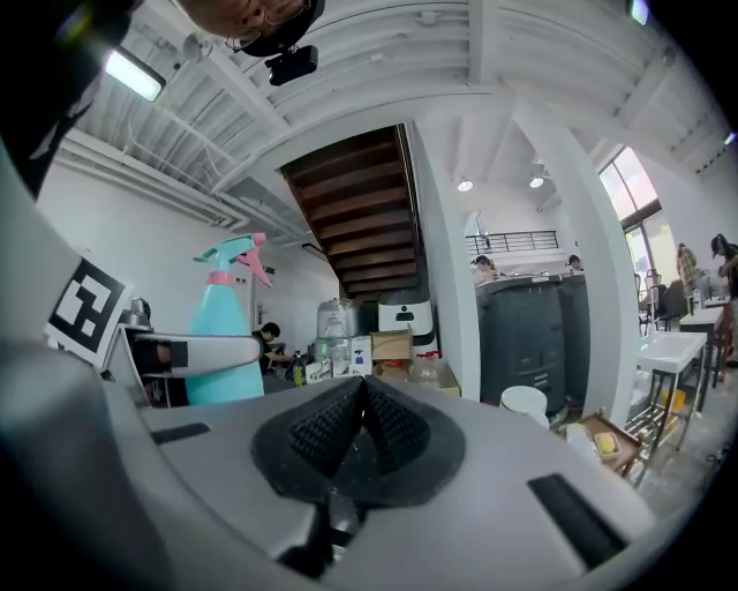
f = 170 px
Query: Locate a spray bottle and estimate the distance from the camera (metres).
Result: (223,312), 0.14 m
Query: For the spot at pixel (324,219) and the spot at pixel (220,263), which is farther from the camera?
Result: spot at pixel (324,219)
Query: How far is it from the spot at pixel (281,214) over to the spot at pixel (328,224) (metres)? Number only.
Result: 1.01
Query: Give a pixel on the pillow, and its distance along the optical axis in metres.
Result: can't see any pillow
